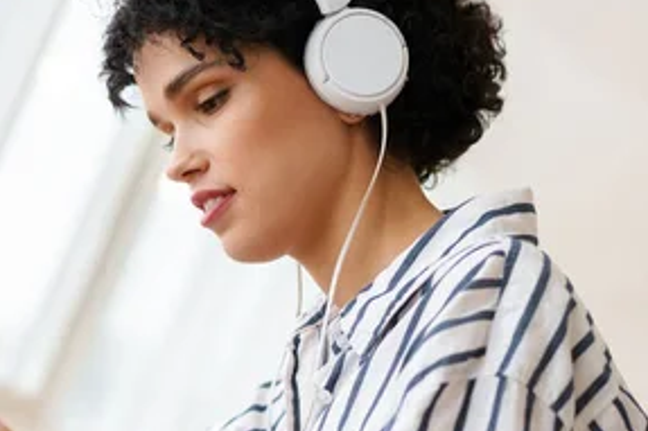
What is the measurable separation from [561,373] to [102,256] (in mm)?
4528

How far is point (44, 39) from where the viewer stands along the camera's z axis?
4.18 meters

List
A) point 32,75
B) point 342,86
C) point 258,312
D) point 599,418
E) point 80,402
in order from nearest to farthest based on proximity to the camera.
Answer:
point 599,418
point 342,86
point 32,75
point 80,402
point 258,312

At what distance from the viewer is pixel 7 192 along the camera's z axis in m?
4.78

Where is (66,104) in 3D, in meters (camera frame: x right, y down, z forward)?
(-0.85, -0.36, 4.96)

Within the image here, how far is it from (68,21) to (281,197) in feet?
11.6

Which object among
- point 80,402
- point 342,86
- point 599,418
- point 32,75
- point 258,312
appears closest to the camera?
point 599,418

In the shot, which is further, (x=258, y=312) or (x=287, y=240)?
(x=258, y=312)

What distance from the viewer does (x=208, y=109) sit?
129cm

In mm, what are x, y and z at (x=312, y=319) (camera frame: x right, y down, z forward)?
(-10, 96, 1379)

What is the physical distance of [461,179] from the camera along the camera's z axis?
7.37 meters

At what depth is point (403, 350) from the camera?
1.09 m

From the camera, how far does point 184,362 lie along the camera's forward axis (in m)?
7.34

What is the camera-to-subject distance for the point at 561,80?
6376mm

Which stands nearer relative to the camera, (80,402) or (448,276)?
(448,276)

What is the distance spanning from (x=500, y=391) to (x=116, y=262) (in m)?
4.65

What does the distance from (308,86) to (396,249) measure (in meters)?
0.16

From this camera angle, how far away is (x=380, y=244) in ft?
4.39

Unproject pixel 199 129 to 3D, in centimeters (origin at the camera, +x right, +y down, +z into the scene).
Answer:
(-11, -7, 128)

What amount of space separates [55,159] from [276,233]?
386 centimetres

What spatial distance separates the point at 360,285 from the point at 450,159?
0.22m

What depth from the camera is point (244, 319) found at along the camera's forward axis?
7.94m

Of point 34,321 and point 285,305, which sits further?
point 285,305
